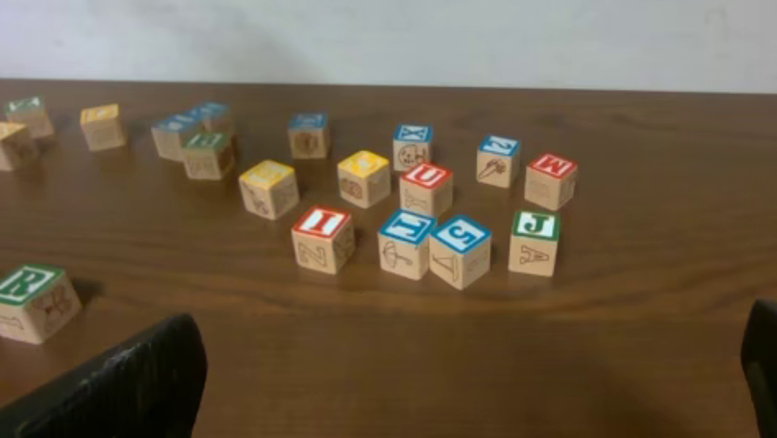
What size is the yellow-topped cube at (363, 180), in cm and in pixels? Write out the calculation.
Real size: about 4.3 cm
Edges: (363, 151), (363, 207)
Apparent size = 207 - 151 = 56 px
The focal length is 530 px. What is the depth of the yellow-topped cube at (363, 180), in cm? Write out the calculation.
Distance from the camera = focal length * real size / apparent size = 530 * 4.3 / 56 = 40.7 cm
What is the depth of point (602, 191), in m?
0.44
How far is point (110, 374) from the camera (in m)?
0.07
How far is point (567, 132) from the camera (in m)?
0.53
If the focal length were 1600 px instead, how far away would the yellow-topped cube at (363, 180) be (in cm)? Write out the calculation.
Distance from the camera = focal length * real size / apparent size = 1600 * 4.3 / 56 = 122.9 cm
